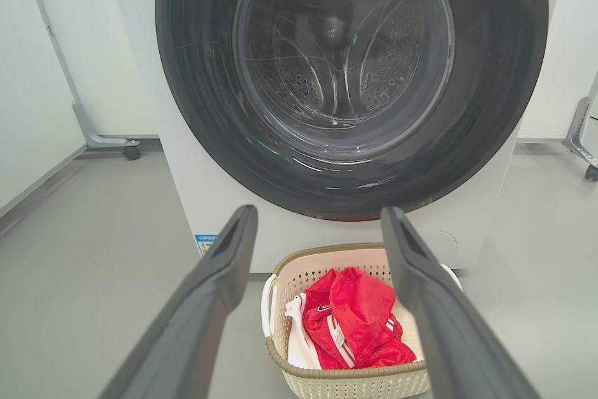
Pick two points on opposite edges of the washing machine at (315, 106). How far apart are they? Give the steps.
Physical size ≈ 51.4 cm
Edges: (151, 106), (525, 106)
Size in pixels = 525 − 151 = 374 px
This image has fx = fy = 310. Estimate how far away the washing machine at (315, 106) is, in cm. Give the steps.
Distance from the camera = focal length × physical size / size in pixels = 310 × 51.4 / 374 = 42.6 cm
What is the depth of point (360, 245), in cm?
55.5
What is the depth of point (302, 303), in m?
0.53
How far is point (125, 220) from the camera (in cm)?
85.9
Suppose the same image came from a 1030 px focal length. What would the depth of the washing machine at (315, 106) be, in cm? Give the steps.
Distance from the camera = focal length × physical size / size in pixels = 1030 × 51.4 / 374 = 141.6 cm
